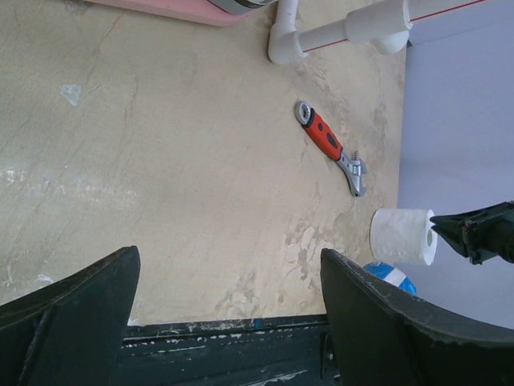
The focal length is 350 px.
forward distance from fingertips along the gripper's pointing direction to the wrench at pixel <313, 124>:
34.4 cm
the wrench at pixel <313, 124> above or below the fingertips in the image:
above
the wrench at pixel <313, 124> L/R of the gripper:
right
